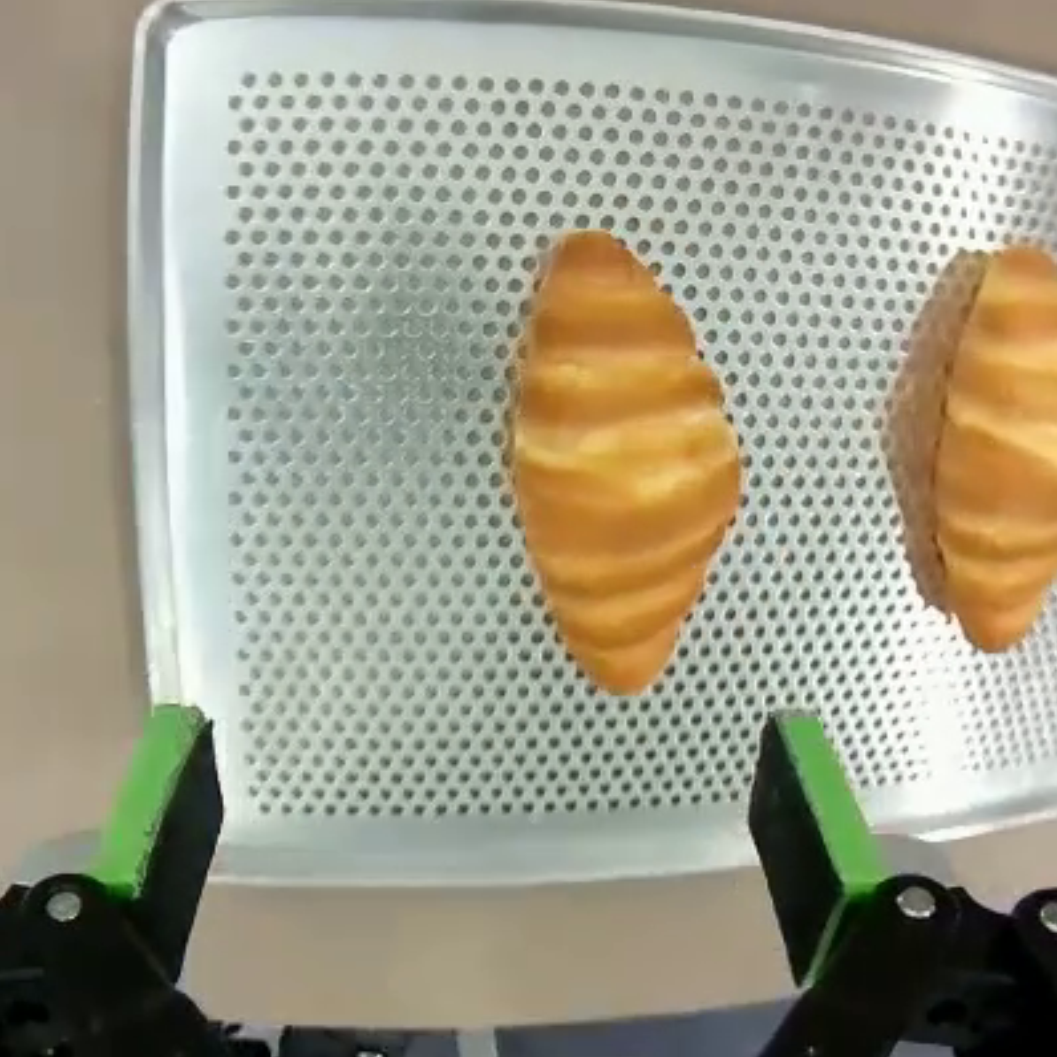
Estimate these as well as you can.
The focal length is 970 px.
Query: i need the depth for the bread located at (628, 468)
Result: 26.7 cm
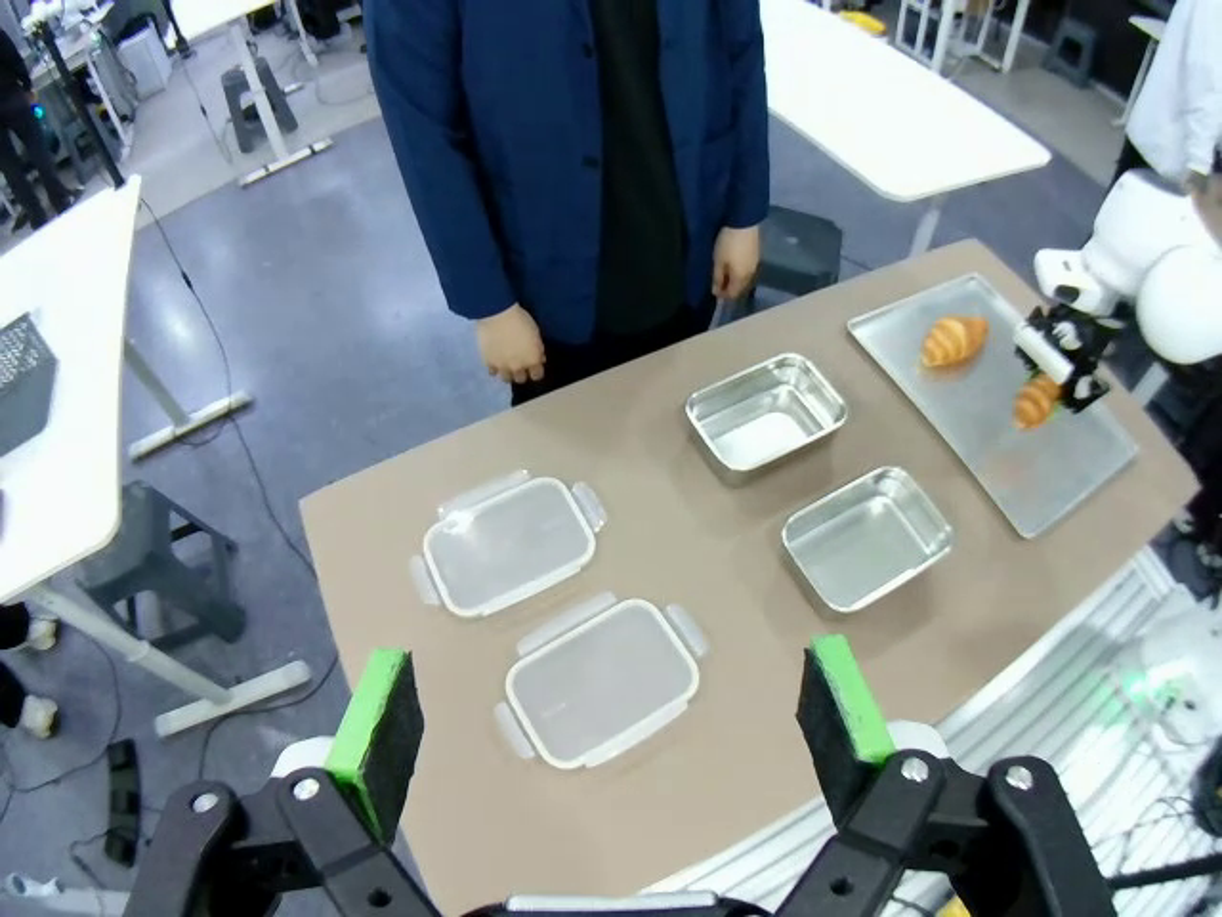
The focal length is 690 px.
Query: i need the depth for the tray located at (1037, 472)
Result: 82.6 cm
